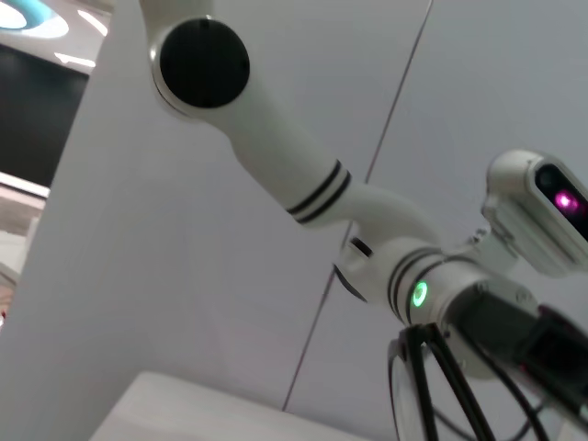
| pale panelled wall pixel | column 212, row 304 |
